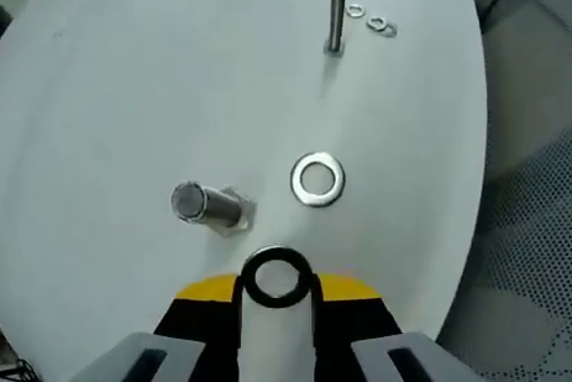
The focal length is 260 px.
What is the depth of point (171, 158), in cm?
19.6
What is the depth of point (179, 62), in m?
0.22
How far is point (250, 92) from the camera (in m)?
0.20
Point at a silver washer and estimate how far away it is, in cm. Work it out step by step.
Position in the image: (325, 160)
Opposite edges: (317, 152), (317, 207)
Span in pixels = 207 − 152 = 55 px
True span ≈ 3.7 cm
Distance from the camera = focal length × true span ÷ span in pixels = 260 × 3.7 ÷ 55 = 17.5 cm
